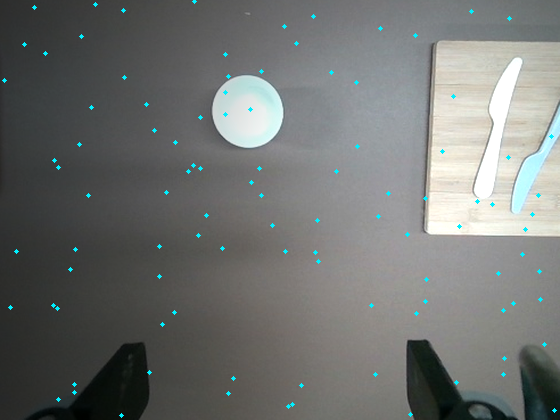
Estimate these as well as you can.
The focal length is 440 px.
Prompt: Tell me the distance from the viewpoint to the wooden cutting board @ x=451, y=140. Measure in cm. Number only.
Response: 52.4

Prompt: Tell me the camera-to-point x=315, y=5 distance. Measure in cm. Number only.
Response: 51.8

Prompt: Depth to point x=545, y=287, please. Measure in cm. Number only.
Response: 56.4

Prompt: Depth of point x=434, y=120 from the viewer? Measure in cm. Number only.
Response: 52.1

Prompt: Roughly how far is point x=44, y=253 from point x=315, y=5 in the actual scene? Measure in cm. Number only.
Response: 47.4

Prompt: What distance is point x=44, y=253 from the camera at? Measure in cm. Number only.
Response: 60.2

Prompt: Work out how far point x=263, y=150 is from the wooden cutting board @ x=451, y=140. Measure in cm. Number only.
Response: 23.3

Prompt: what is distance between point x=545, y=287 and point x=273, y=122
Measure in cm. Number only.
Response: 41.8

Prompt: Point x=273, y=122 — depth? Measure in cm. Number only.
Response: 47.5

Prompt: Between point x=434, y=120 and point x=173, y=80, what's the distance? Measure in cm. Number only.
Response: 32.5

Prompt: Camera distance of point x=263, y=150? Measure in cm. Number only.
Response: 55.7

